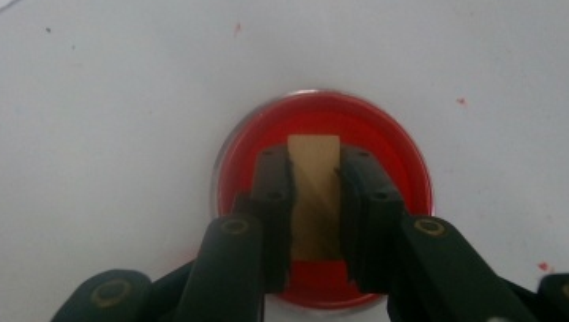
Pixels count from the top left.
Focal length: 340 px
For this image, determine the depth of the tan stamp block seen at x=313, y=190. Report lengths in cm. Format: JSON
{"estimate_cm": 9.5}
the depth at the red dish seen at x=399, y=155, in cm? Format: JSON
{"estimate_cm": 12.6}
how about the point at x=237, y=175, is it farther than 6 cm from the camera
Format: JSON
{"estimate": true}
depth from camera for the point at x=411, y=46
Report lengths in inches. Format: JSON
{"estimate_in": 6.0}
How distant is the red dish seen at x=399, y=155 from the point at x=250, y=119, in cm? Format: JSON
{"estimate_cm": 5.6}
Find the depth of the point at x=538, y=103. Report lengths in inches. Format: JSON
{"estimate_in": 6.1}
